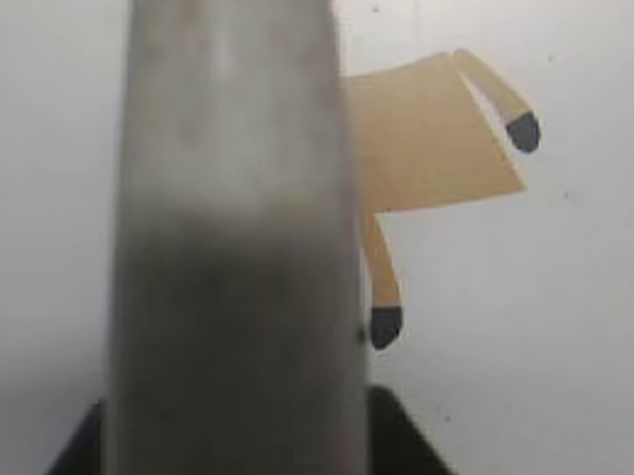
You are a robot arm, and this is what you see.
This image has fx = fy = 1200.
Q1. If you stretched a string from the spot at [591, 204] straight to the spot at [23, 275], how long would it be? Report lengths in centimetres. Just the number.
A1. 10

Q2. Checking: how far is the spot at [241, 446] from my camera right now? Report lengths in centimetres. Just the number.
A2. 8

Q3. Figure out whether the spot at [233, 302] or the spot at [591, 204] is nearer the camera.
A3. spot at [233, 302]

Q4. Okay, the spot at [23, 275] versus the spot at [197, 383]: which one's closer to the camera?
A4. spot at [197, 383]

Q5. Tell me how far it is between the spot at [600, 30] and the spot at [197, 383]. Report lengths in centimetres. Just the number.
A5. 14

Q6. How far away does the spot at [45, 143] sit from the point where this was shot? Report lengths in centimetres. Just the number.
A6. 20

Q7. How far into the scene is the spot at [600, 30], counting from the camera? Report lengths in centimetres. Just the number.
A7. 20

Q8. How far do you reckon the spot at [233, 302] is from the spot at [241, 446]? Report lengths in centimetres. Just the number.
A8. 1

